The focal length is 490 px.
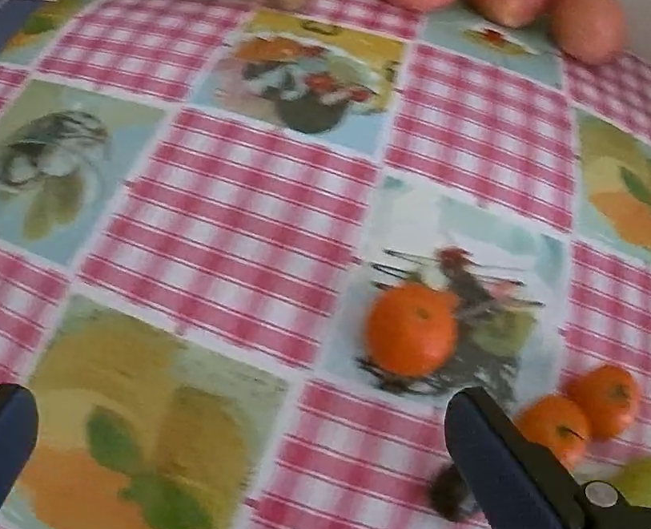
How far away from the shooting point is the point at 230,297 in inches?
8.99

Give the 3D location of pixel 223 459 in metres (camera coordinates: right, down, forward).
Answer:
(-0.041, 0.084, 0.195)

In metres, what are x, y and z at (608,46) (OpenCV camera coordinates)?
(0.240, -0.169, 0.325)

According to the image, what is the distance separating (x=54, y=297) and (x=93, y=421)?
66 millimetres

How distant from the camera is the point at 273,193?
25.8 centimetres

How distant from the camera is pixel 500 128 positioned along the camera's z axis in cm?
29.8

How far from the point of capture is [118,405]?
19.8cm

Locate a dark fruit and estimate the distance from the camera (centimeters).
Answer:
(449, 491), 18.3 centimeters

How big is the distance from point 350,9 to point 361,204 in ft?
0.611

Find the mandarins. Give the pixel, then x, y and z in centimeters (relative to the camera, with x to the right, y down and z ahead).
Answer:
[412,329], at (3.6, 2.6, 20.0)

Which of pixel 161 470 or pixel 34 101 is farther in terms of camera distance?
pixel 34 101

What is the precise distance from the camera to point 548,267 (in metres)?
0.258

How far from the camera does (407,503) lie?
0.196m

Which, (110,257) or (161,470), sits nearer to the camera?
(161,470)

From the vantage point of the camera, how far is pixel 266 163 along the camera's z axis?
26.6 cm

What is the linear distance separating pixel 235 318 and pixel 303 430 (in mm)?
60

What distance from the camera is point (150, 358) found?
0.210 metres

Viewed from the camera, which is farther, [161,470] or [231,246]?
[231,246]

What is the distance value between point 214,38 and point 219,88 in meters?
0.054
